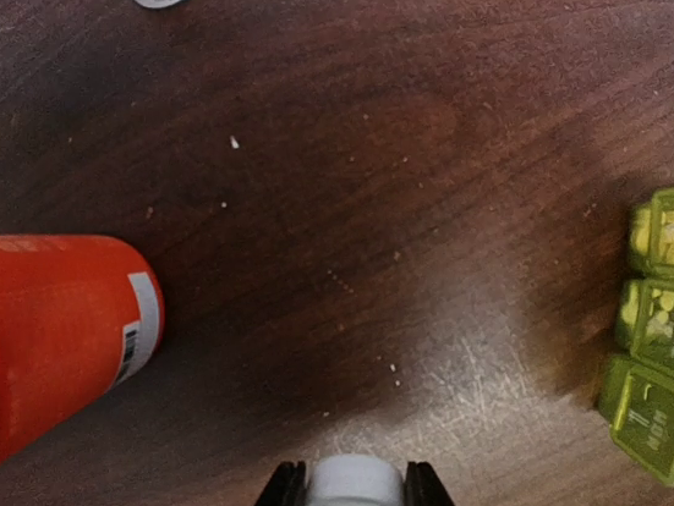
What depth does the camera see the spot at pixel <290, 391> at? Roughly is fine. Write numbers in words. fourteen centimetres
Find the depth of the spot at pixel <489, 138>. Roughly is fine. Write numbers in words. thirteen centimetres
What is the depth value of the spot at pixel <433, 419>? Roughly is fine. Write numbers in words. fourteen centimetres
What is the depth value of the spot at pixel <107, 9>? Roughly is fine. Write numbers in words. fourteen centimetres
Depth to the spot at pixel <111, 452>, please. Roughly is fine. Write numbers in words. fourteen centimetres
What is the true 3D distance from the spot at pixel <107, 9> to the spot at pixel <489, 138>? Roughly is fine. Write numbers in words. sixteen centimetres
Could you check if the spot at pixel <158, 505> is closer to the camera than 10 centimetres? no
